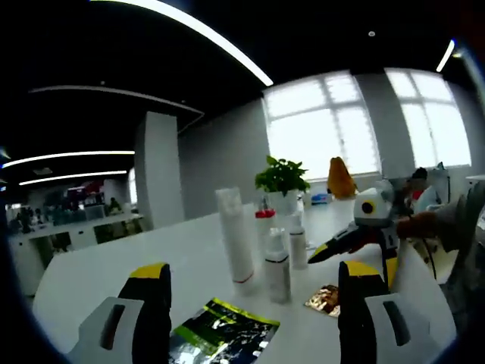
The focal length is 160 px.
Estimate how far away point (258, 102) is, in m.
2.517
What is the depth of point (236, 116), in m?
2.754
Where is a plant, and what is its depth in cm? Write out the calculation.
Position in the image: (282, 177)
Edges: (260, 172), (307, 182)
Size in the image = sqrt((307 - 260)**2 + (182 - 172)**2) = 48 px
True size ~ 32.9 cm
Distance from the camera = focal length * true size / size in the image = 160 * 32.9 / 48 = 109.7 cm
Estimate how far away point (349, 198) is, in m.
1.056
